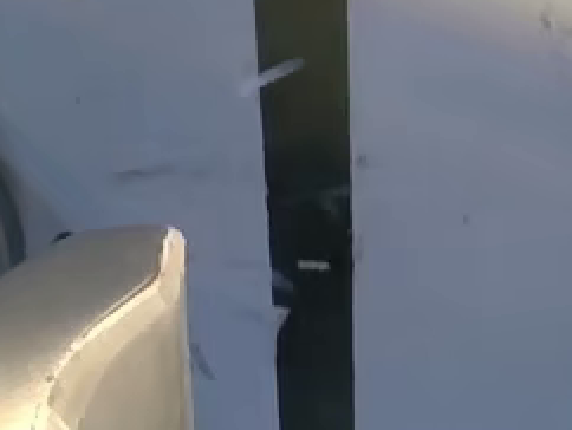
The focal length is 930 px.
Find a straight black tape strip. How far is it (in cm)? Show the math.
Position in the image: (303, 185)
Endpoints: (269, 199), (352, 197)
Size in the image = √((352 − 269)² + (199 − 197)²) = 83 px
Actual size ≈ 2.0 cm
Distance from the camera = focal length × actual size / size in the image = 930 × 2.0 / 83 = 22.4 cm
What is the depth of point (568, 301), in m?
0.218
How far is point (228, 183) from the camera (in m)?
0.225
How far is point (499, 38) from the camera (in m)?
0.196
